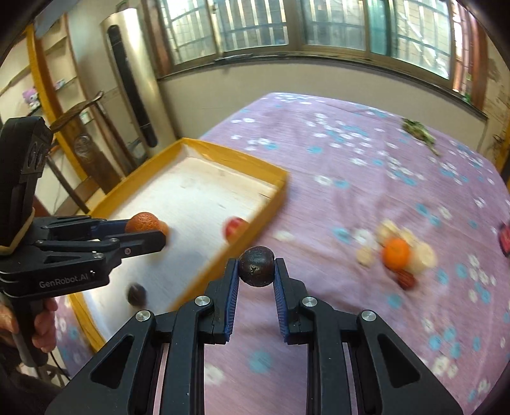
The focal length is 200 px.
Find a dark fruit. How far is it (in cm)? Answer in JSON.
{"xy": [255, 270], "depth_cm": 11.2}
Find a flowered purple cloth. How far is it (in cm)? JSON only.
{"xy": [358, 172], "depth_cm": 28.7}
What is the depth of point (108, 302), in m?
0.185
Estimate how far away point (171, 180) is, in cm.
32.4
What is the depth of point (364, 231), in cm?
21.4
